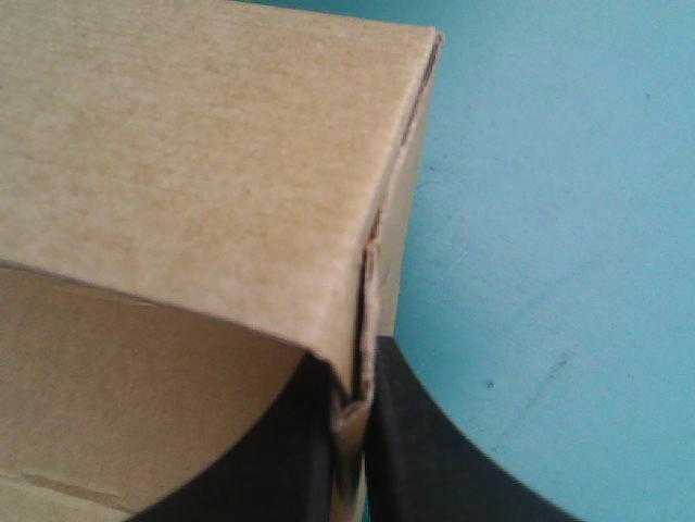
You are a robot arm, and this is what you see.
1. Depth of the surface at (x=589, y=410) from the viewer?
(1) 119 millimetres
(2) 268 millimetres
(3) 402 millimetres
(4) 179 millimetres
2
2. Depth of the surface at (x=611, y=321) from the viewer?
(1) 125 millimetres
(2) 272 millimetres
2
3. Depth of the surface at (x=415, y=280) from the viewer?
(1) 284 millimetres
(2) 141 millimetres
1
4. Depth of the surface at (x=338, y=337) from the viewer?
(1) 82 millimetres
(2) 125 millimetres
1
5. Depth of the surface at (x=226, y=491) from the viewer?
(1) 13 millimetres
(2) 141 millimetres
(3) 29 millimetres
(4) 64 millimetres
4
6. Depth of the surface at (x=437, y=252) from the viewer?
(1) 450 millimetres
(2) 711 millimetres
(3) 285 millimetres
3
